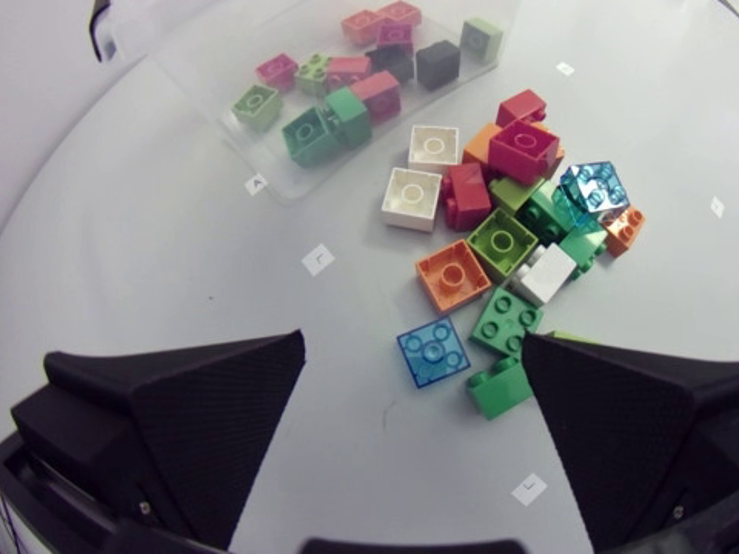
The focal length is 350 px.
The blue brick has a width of 3.1 centimetres.
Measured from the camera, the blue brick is 18.2 centimetres away.
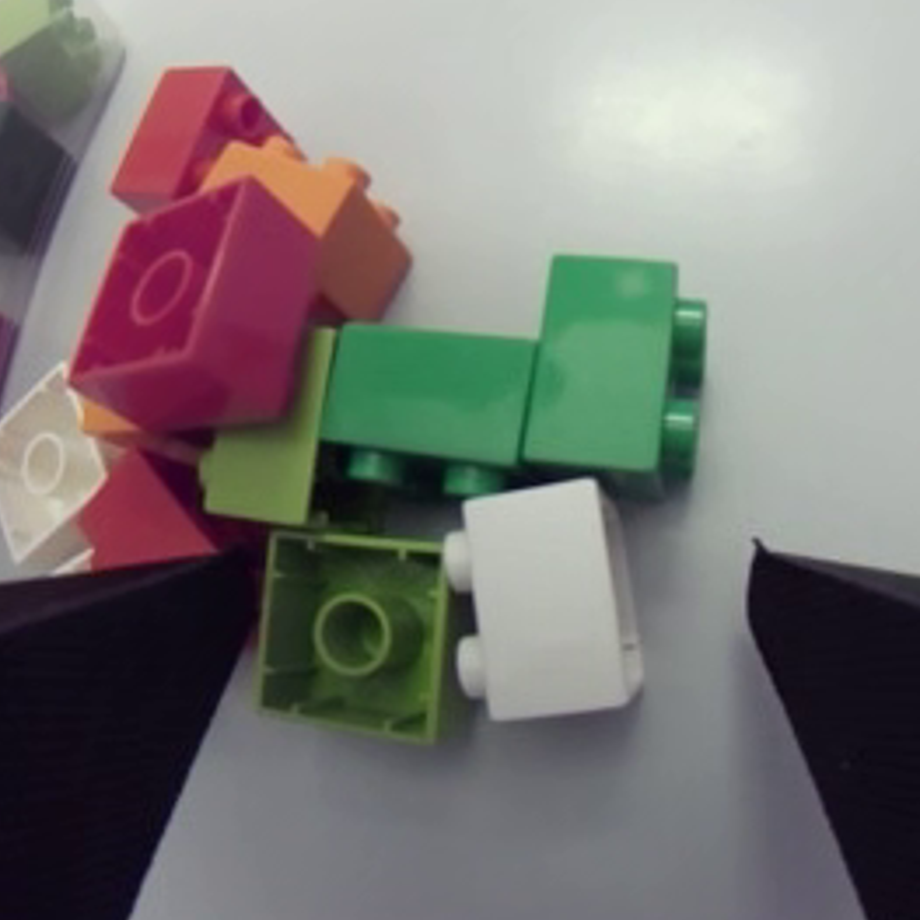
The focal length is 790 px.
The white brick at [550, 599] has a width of 2.1 centimetres.
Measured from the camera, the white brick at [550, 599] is 10.3 centimetres away.
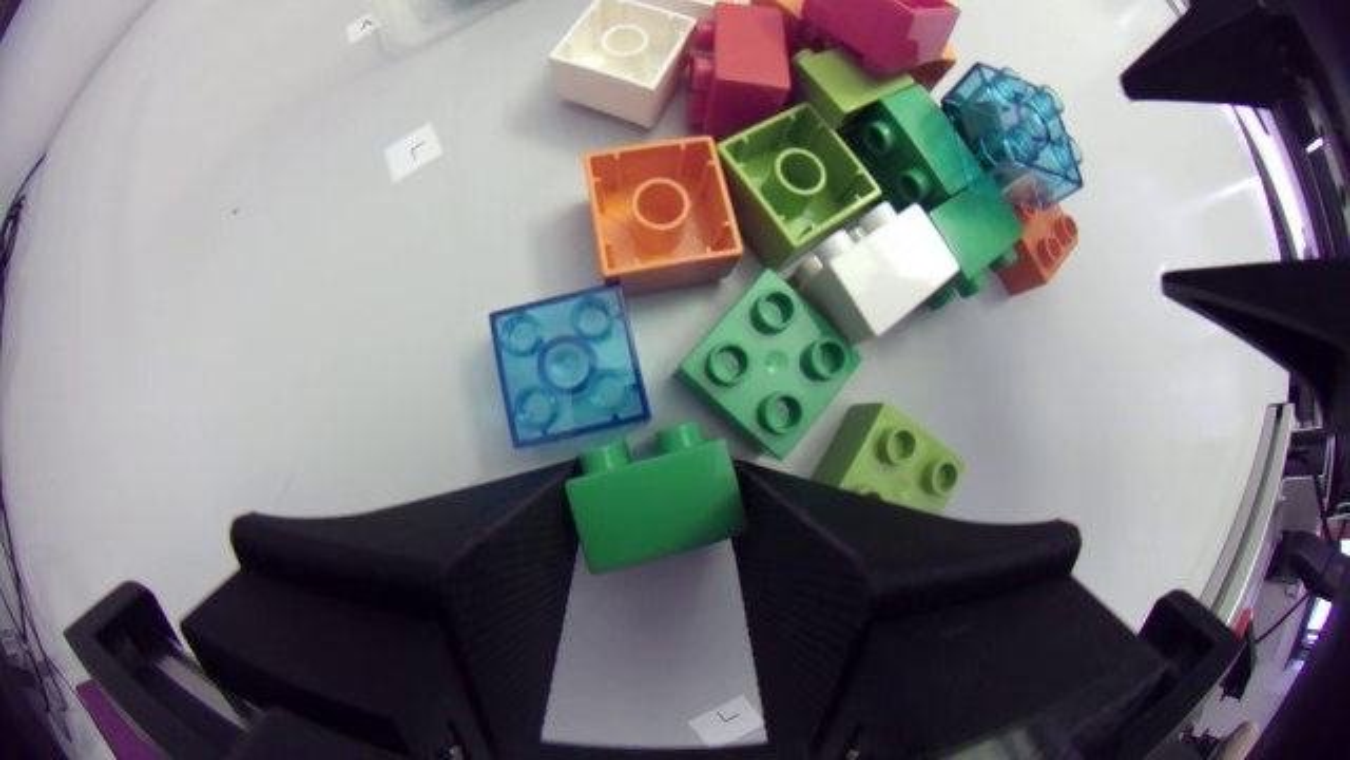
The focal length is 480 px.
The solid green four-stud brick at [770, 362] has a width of 3.1 centimetres.
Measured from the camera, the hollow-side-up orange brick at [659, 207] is 11.2 centimetres away.
